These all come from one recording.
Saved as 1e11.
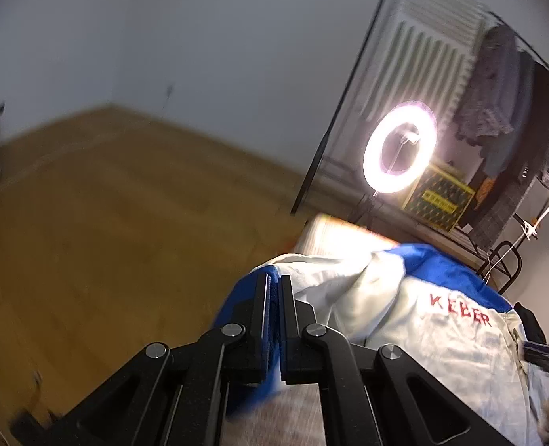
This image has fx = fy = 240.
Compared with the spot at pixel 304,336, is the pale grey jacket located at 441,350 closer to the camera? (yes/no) no
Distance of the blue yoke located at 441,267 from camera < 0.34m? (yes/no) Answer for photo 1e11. no
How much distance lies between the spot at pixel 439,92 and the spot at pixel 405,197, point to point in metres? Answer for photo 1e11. 0.54
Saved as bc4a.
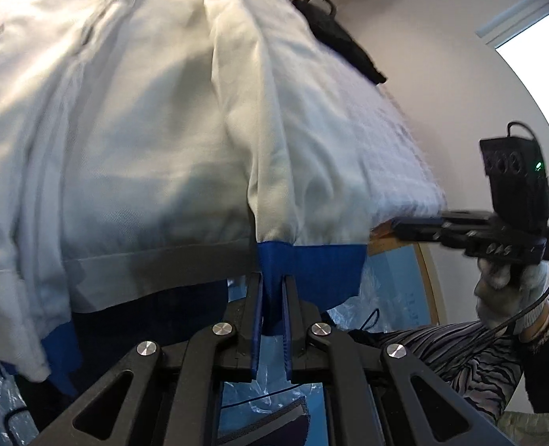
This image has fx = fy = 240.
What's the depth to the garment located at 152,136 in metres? 0.14
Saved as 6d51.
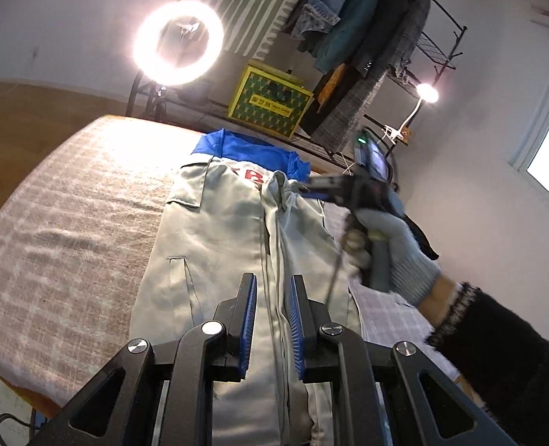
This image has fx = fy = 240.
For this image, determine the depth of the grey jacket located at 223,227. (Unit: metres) 0.35
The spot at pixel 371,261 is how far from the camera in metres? 0.26
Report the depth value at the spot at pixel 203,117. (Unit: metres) 1.08
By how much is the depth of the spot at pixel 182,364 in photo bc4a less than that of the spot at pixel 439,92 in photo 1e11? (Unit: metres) 0.74
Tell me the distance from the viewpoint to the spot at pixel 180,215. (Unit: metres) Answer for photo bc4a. 0.14
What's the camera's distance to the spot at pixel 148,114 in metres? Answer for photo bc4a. 0.14
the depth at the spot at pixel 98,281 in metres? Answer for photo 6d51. 0.23
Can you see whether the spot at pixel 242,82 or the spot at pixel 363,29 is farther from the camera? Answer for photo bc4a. spot at pixel 363,29
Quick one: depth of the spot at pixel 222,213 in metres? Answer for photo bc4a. 0.15
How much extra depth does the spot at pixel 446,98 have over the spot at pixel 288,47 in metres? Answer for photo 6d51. 0.32
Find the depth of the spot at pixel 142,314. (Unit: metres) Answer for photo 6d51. 0.21
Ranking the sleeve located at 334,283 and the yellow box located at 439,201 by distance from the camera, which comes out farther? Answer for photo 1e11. yellow box
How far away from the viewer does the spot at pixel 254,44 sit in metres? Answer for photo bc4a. 0.16
